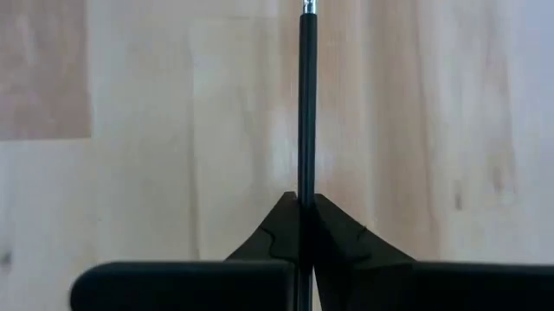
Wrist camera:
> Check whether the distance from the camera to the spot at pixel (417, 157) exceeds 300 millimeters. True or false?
False.
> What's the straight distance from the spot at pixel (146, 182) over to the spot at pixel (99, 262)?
40 millimeters.
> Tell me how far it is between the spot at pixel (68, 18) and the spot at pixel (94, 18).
11 millimeters.
